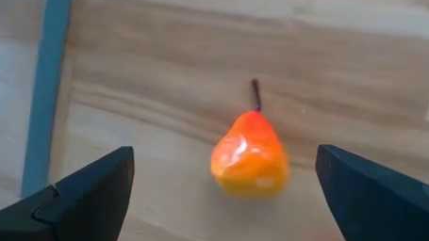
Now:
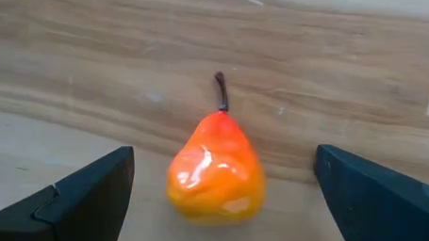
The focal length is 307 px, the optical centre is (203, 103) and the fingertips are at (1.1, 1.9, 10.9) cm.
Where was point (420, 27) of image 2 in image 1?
[423, 48]
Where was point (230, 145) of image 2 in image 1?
[260, 136]
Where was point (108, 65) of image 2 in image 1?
[168, 72]
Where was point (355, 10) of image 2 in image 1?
[369, 33]
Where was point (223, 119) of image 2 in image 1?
[256, 116]
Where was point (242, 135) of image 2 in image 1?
[271, 129]
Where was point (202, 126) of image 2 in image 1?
[239, 121]
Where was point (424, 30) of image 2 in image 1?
[426, 50]
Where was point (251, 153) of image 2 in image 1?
[278, 142]
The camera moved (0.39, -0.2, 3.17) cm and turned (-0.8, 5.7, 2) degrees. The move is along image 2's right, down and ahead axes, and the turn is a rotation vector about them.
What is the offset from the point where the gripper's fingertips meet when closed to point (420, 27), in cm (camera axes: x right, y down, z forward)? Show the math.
Match in image 1: (423, 48)
Lens distortion: small
With the camera's turn undone = (423, 48) rotated by (0.8, -5.7, -2) degrees = (378, 40)
Disparity in x = 378 - 420 = -42 px
Pixels from centre = 378 - 203 = 175 px
Depth = (focal length * move right - pixels from centre * move ahead) / disparity = (307 * 0.39 - 175 * 3.17) / (-42) = (119.73 - 554.75) / (-42) = -435.02 / (-42) = 10.4 cm
Right of the camera ≈ 7.5 cm
Down from the camera ≈ -2.6 cm
From the fingertips = (right, down, depth) - fingertips = (7.5, -2.6, 10.4) - (1.1, 1.9, 10.9) = (6.4, -4.5, -0.5) cm
Is that point where the fingertips would close? no
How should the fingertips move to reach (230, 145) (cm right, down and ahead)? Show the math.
Match in image 1: (260, 136)
Lens distortion: small
With the camera's turn undone = (260, 136) rotated by (0.8, -5.7, -2) degrees = (230, 130)
Disparity in y = 130 - 145 = -15 px
Pixels from centre = 130 - 103 = 27 px
Depth = (focal length * move down - pixels from centre * move ahead) / disparity = (307 * (-0.2) - 27 * 3.17) / (-15) = (-61.4 - 85.59) / (-15) = -146.99 / (-15) = 9.8 cm
Right of the camera = (x - centre x) * depth / focal length = (230 - 203) * 9.8 / 307 = 0.9 cm
Down from the camera = (y - centre y) * depth / focal length = (145 - 103) * 9.8 / 307 = 1.3 cm
From the fingertips = (right, down, depth) - fingertips = (0.9, 1.3, 9.8) - (1.1, 1.9, 10.9) = (-0.2, -0.6, -1.1) cm
Is that point where the fingertips would close? yes
